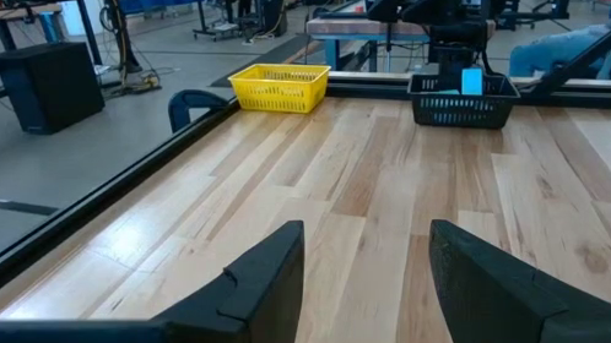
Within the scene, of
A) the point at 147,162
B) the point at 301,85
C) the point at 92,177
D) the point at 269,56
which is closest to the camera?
the point at 147,162

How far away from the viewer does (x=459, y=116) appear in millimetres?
560

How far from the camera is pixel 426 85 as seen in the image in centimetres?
65.0

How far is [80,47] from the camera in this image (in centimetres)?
321.0

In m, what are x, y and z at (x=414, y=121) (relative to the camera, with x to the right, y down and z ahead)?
(0.167, -0.076, 0.598)

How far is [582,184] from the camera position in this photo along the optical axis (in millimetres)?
412

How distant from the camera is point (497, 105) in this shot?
0.535 metres

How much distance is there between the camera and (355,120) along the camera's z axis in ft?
2.028

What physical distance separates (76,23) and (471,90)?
15.448ft

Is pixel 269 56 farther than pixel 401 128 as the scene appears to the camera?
Yes

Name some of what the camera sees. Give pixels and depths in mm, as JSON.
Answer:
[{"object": "dark basket", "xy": [463, 102], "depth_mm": 548}]

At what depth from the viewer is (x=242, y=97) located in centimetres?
68.5

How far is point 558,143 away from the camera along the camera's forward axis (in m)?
0.502

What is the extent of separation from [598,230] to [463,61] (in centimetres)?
39.3

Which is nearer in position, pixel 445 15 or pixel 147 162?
pixel 147 162

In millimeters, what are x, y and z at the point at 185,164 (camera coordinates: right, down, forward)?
(-150, -9, 515)

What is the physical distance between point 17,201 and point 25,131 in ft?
3.988

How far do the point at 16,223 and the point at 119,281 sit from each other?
7.003ft
